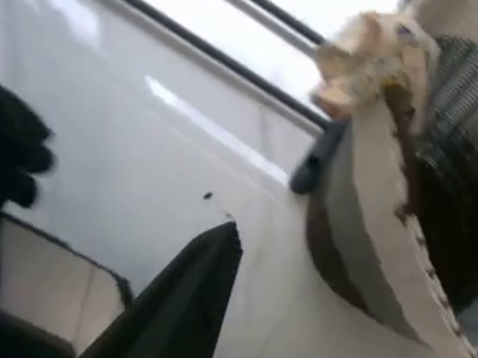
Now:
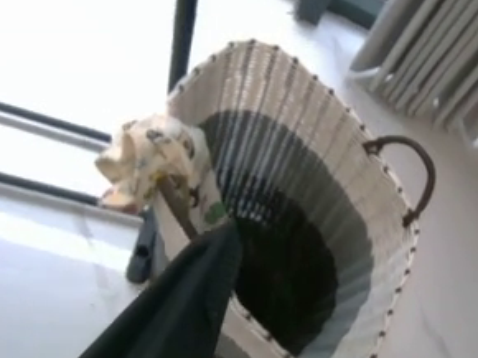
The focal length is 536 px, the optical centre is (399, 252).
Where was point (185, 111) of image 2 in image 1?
[425, 20]
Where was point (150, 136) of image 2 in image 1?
[400, 32]
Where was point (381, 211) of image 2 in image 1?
out of view
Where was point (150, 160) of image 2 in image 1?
[389, 60]
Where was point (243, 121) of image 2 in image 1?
[464, 52]
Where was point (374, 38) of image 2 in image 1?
out of view
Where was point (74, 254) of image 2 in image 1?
[248, 148]
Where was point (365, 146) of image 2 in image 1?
out of view
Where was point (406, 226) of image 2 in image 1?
out of view
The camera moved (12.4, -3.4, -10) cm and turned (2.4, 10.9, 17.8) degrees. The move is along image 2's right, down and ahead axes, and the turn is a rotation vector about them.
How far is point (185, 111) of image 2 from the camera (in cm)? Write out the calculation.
Same point in image 1: (425, 20)
Lens distortion: small
Corrected for the turn = (425, 20) rotated by (-2.4, -10.9, -17.8) degrees = (255, 60)
Parallax in x = 255 − 185 = 70 px
Pixels from centre = 255 − 399 = -144 px
Depth = (focal length × move right − pixels from centre × move ahead) / parallax = (536 × 12.4 − (-144) × (-10)) / 70 = (6646.4 − 1440) / 70 = 5206.4 / 70 = 74.4 cm
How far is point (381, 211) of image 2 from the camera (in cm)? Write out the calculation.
Same point in image 1: out of view, so can't triangulate
Estimated depth ≈ 88.0 cm
